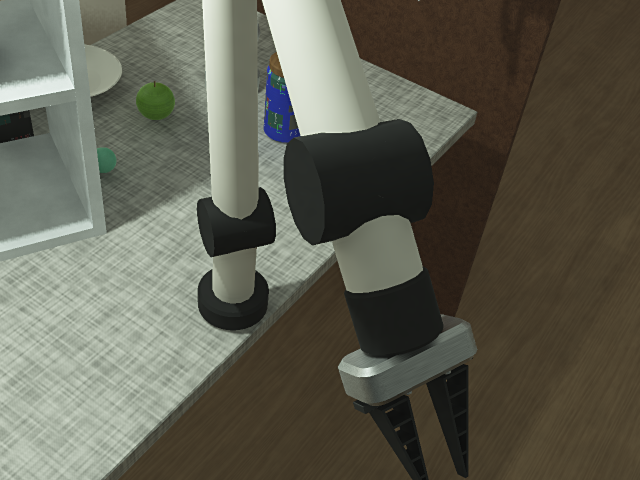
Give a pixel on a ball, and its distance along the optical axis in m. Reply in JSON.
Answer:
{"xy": [106, 159], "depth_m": 1.243}

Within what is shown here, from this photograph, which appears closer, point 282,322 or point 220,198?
point 220,198

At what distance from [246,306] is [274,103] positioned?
397 millimetres

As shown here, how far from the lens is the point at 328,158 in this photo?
509mm

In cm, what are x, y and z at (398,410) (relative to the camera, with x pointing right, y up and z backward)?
(5.6, -12.1, -57.9)

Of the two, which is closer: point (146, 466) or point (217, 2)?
point (217, 2)

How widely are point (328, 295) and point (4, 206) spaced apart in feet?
4.02

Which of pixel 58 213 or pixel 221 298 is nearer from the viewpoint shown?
pixel 221 298

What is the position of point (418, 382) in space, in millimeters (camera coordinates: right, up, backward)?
(67, -96, -550)

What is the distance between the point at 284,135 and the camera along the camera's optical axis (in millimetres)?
1350

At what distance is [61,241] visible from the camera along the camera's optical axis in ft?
3.76

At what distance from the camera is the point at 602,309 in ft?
7.70

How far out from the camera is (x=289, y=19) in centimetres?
57.0

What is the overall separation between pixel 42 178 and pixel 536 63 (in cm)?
99.9

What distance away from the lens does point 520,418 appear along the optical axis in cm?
205.1

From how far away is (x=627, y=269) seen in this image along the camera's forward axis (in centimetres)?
247.6

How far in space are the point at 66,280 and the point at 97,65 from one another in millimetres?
511

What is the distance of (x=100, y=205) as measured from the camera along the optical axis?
3.727 feet
